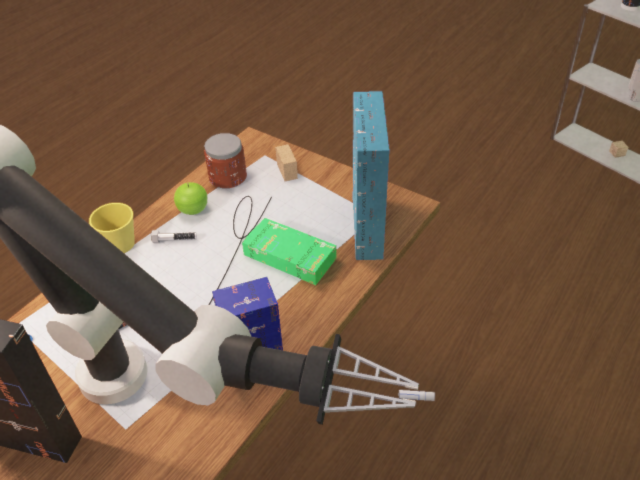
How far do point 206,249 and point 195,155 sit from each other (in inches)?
66.12

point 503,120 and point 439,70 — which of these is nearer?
point 503,120

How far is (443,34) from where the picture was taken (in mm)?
3762

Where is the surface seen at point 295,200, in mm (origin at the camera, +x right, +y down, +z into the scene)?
(-55, -89, 1547)

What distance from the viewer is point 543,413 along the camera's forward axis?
2085 mm

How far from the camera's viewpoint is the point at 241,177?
1.576 metres

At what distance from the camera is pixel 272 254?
4.507 feet

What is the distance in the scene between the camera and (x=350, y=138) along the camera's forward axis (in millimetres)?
3105

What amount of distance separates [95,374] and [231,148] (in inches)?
23.40

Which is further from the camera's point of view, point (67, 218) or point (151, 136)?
point (151, 136)

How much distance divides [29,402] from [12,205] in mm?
289

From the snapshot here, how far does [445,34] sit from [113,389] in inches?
122.89

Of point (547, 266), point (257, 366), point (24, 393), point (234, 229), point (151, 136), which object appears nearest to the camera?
point (257, 366)

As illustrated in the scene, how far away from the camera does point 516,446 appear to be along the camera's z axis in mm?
2010

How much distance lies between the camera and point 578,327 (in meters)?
2.313

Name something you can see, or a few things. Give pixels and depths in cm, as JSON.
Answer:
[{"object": "box", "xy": [286, 163], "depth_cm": 156.0}]

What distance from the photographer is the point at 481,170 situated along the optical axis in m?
2.919

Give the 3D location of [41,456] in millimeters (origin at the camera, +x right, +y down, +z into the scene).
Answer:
(-453, 352, 1114)
